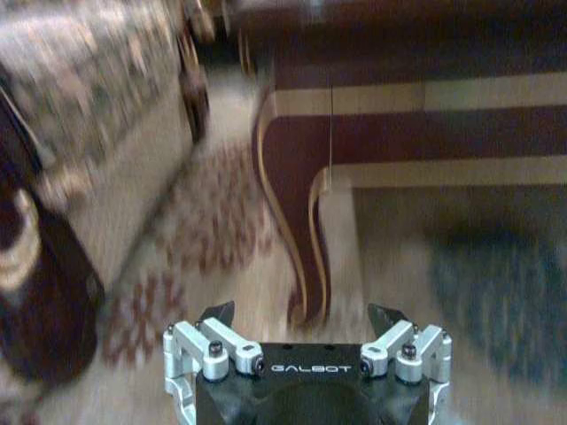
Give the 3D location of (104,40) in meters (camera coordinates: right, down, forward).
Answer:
(-0.391, -0.280, 0.618)

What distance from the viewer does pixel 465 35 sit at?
1.191ft

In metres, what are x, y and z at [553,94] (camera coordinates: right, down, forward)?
(0.362, -0.122, 0.389)

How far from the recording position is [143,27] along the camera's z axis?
0.74 m

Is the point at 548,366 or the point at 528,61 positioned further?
the point at 548,366

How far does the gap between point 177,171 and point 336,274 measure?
64.1cm

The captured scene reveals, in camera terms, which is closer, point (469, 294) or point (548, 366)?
point (548, 366)

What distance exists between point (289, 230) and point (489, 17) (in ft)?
1.20

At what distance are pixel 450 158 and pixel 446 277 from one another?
331mm

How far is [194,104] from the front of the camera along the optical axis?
3.688 feet

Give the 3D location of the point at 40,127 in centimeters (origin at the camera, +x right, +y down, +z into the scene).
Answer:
(-42.6, -11.3, 49.9)

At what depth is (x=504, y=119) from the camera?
0.41m

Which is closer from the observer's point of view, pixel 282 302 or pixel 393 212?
pixel 282 302

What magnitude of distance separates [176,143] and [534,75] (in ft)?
3.15

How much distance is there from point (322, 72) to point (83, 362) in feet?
2.24

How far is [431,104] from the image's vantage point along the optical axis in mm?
413

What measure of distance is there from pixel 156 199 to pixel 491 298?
91.9 centimetres

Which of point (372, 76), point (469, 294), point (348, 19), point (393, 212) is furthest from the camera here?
point (393, 212)

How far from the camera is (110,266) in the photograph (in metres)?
0.70

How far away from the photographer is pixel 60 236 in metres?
0.56

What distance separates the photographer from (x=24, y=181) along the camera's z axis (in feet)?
1.58

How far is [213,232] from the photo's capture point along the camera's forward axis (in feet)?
2.93

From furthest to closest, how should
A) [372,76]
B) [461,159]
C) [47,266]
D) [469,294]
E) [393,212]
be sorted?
[393,212], [469,294], [47,266], [461,159], [372,76]
